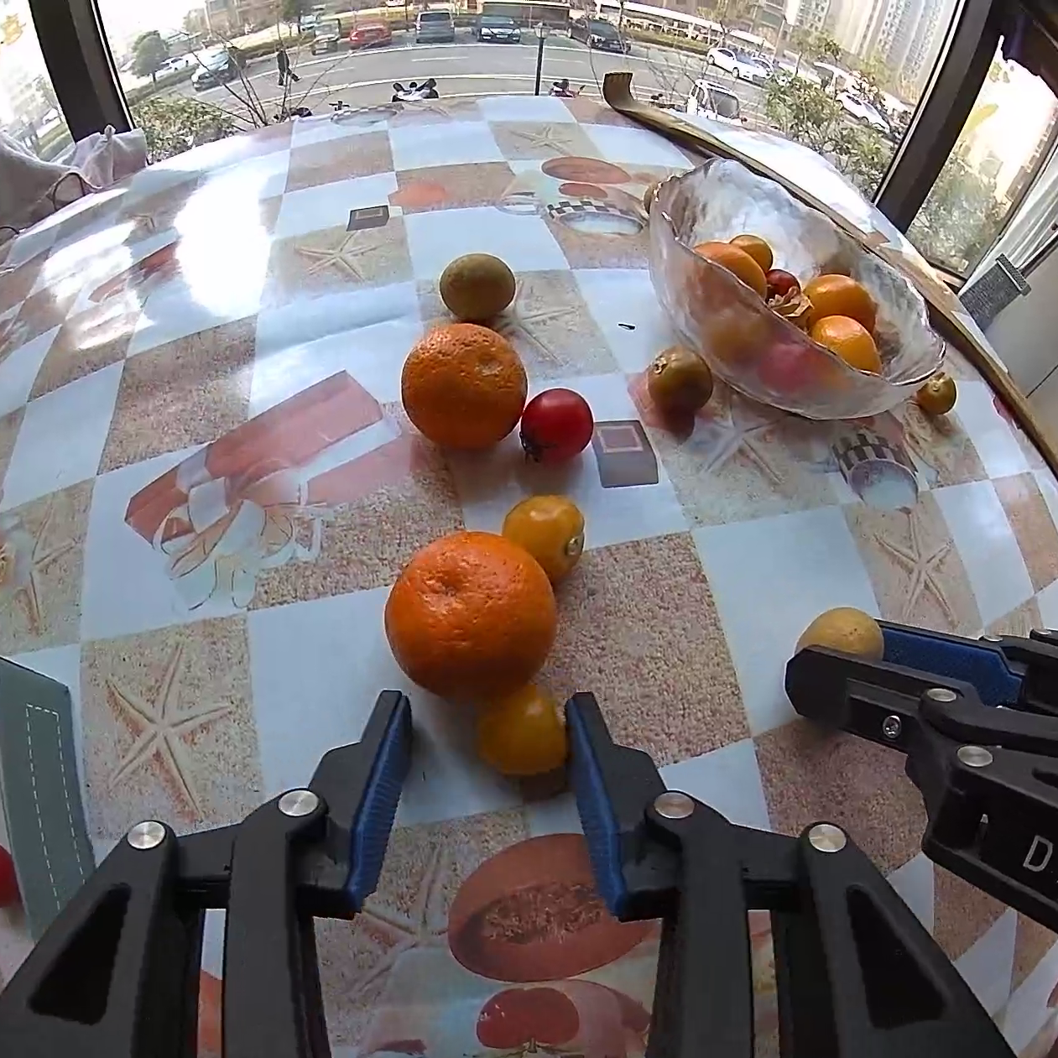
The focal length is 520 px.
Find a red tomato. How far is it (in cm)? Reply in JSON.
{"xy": [557, 424], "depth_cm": 13.9}
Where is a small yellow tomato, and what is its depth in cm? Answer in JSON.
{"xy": [523, 730], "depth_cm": 11.1}
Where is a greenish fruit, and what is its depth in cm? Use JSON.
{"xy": [477, 284], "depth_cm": 16.0}
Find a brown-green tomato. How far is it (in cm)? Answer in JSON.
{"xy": [680, 377], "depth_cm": 14.9}
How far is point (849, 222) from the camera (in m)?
0.216
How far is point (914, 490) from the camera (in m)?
0.158
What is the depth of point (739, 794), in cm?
11.9
